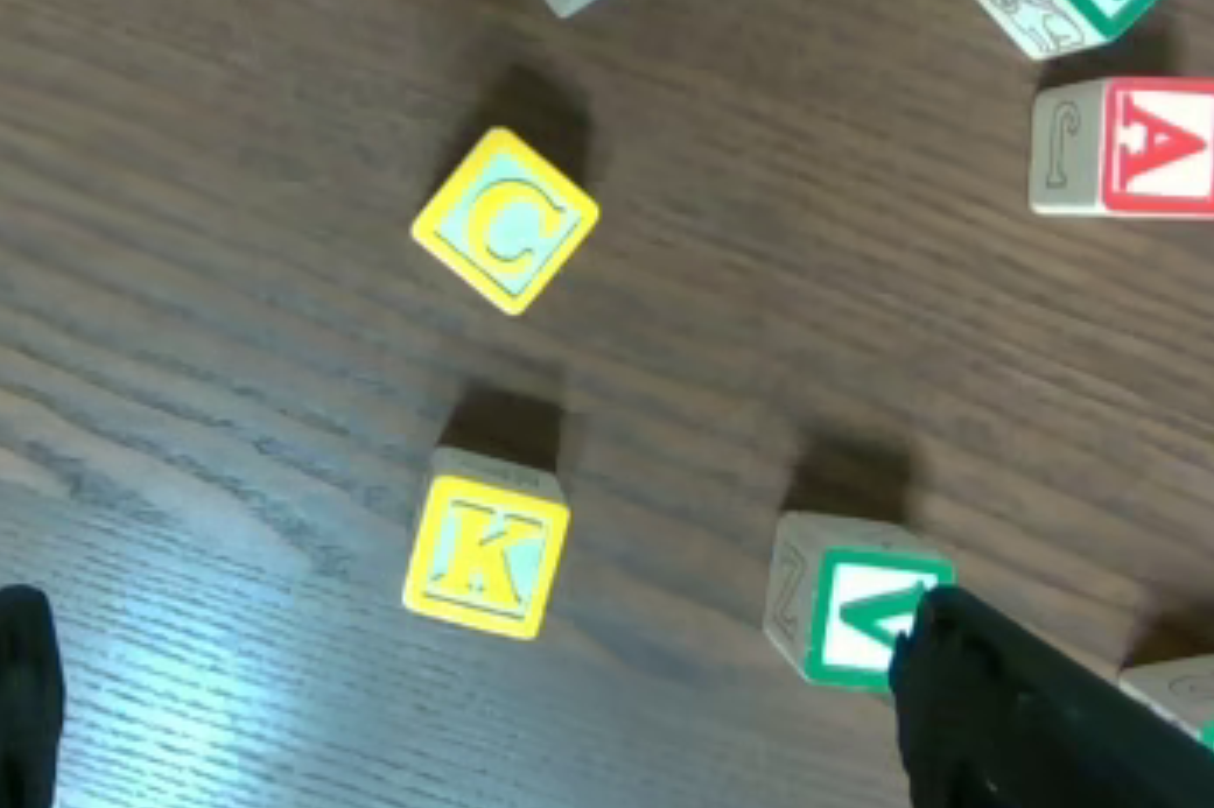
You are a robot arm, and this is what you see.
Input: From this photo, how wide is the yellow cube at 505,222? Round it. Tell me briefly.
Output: The real-world width of the yellow cube at 505,222 is close to 3 cm.
